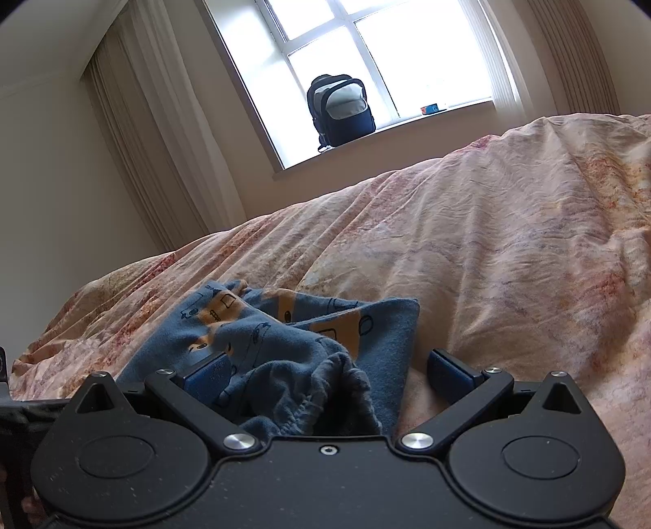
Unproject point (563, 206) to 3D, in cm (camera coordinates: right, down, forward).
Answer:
(15.4, -5.0, 15.5)

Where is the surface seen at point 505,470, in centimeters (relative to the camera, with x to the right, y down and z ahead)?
(3.4, 3.7, 4.3)

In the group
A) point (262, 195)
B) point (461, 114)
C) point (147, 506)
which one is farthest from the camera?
point (262, 195)

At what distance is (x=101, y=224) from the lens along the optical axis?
1974 mm

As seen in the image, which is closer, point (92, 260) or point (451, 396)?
point (451, 396)

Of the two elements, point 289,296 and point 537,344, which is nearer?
point 537,344

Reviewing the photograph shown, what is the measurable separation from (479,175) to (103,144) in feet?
9.75

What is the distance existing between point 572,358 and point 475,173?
8.20 inches

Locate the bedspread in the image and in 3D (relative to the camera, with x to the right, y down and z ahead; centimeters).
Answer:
(488,244), at (9.5, -2.2, 16.8)

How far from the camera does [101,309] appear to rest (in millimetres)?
587

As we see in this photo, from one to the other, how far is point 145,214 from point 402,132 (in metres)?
2.21

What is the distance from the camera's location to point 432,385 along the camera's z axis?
12.3cm

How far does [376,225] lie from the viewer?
260 millimetres

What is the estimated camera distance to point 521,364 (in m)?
0.10

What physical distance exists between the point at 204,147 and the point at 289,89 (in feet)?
2.61

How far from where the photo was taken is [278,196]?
184.4 centimetres

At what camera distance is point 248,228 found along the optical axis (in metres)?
0.47

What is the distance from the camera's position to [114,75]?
1.56 metres

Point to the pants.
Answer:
[285,326]
